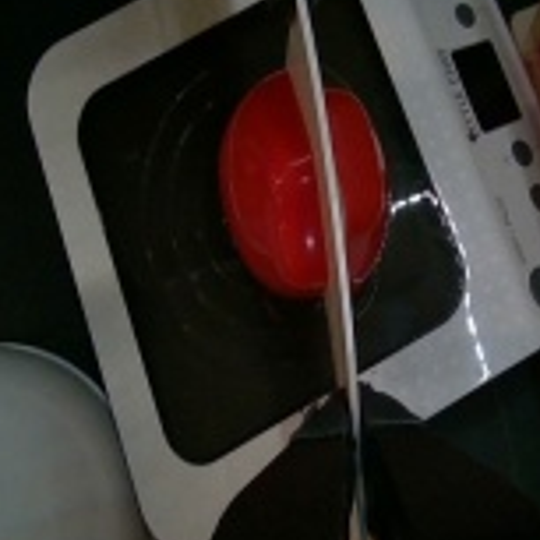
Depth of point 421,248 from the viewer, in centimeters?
Close to 23.3cm.
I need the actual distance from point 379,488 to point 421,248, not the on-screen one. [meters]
Approximately 0.141m.
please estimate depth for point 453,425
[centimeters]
23.9cm, roughly.
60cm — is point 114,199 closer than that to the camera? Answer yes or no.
Yes.
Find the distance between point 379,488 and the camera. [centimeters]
Roughly 10.5cm.
